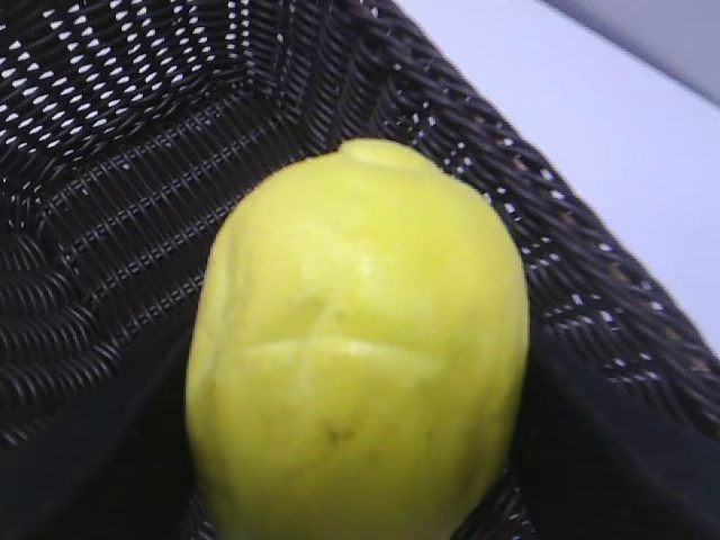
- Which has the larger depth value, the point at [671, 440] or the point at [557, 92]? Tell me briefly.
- The point at [557, 92], I'd say.
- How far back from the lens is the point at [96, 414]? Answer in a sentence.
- The camera is 8.3 centimeters from the point at [96, 414].
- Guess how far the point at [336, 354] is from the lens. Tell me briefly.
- 7.5 centimeters or so.
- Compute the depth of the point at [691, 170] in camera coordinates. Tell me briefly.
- 25.0 centimeters from the camera.
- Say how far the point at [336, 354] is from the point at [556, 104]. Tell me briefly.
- Somewhere around 22.5 centimeters.
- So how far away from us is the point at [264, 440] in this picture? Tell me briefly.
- Approximately 7.6 centimeters.
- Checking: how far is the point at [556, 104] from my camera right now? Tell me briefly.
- Somewhere near 26.1 centimeters.
